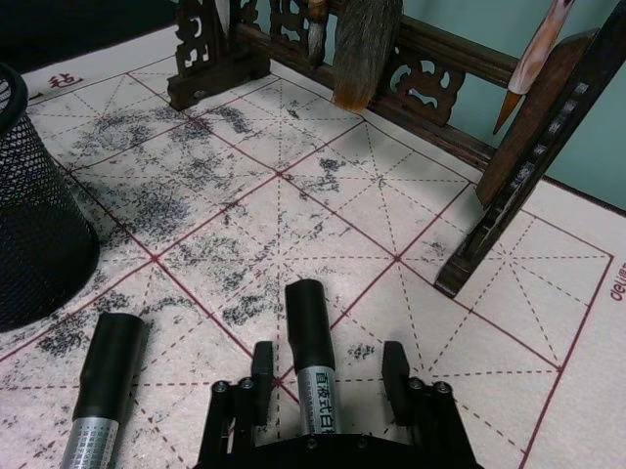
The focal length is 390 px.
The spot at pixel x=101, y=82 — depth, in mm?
About 332 mm
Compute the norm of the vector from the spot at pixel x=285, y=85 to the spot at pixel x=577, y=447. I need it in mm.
About 324 mm
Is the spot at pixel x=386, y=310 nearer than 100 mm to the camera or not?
No
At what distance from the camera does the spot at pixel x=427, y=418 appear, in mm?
About 129 mm
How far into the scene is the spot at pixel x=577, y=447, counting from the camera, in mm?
About 167 mm
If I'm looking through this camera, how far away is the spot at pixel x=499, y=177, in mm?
About 201 mm
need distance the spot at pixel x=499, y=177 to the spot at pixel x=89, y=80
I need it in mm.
About 337 mm
